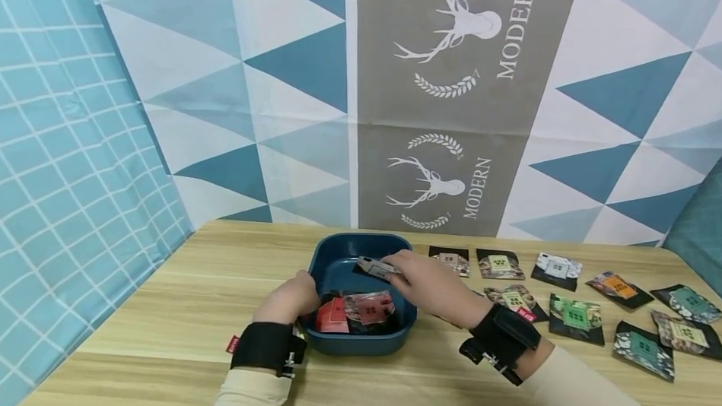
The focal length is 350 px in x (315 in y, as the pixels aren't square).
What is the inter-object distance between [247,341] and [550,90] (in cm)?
57.4

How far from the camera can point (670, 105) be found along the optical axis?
1.653 ft

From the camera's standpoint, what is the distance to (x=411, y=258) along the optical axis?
1.401 feet

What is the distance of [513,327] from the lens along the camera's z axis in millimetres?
338

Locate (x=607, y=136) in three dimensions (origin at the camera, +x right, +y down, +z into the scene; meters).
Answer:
(0.411, -0.124, 0.555)

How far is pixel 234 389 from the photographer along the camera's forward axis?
348 mm

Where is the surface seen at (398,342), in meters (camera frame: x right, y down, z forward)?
(0.051, 0.217, 0.481)

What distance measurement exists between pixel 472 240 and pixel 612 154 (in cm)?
30.7

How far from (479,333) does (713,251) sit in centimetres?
57.0

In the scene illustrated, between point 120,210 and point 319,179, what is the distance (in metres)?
0.325

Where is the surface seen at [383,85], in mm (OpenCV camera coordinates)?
(38, -211, 582)

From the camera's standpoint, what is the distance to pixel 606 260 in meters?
0.639

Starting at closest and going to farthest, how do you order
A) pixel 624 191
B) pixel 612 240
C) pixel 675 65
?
pixel 675 65 < pixel 624 191 < pixel 612 240

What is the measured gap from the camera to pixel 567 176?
2.026 feet

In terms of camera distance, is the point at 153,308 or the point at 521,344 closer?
the point at 521,344

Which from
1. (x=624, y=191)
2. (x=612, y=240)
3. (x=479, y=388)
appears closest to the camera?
(x=479, y=388)

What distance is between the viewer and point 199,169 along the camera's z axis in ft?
2.348

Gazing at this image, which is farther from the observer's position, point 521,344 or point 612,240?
point 612,240

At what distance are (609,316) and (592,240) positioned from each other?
0.218 metres

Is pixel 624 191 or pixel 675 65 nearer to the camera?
pixel 675 65

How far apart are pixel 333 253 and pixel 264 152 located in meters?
0.251

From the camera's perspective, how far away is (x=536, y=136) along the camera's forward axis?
0.586 m

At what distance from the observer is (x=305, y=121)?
635 millimetres
